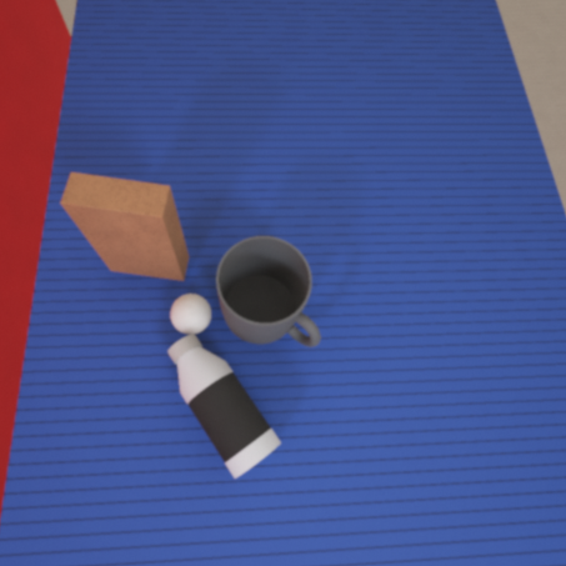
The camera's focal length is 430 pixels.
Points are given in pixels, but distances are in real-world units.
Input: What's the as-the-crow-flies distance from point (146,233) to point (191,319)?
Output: About 95 mm
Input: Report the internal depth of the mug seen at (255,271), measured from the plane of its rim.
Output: About 84 mm
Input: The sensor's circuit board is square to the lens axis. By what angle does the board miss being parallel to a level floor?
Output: About 21°
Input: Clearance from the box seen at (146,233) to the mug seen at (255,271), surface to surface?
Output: About 44 mm
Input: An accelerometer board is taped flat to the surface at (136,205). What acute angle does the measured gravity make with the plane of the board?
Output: About 89°
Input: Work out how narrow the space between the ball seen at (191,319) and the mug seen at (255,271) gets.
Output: About 11 mm
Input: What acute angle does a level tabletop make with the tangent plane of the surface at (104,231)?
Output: About 90°
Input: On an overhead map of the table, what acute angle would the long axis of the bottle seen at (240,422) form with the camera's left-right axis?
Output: About 54°
